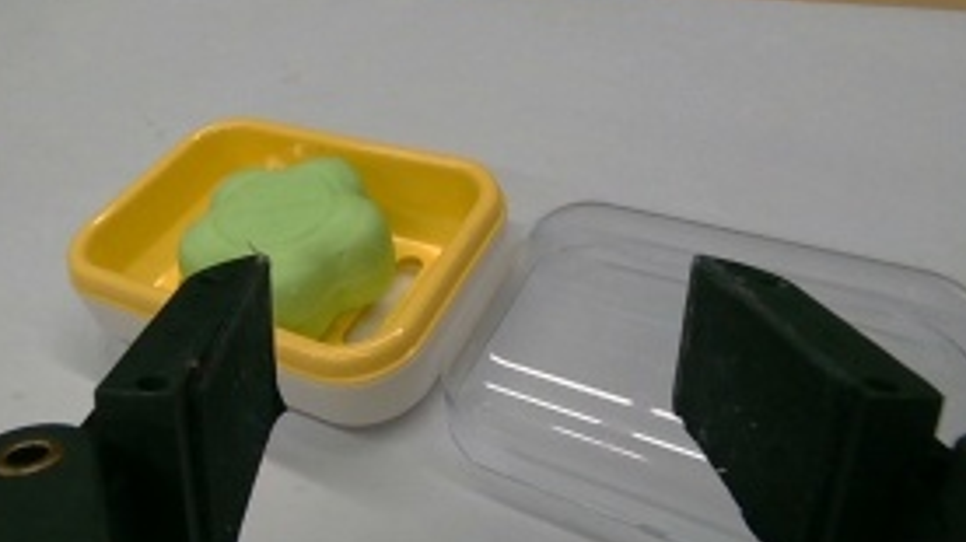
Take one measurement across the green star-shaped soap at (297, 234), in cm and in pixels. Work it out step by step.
Physical size ≈ 6.4 cm
Edges: (214, 190), (390, 285)
Size in the image = sqrt((390 - 214)^2 + (285 - 190)^2) = 200 px
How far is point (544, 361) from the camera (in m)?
0.230
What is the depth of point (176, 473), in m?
0.069
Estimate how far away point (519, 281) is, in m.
0.254
